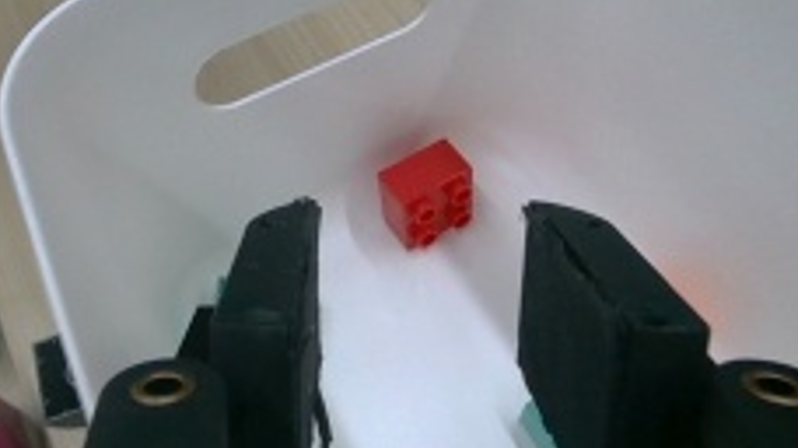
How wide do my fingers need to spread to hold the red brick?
approx. 4 cm
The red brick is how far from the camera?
approx. 28 cm
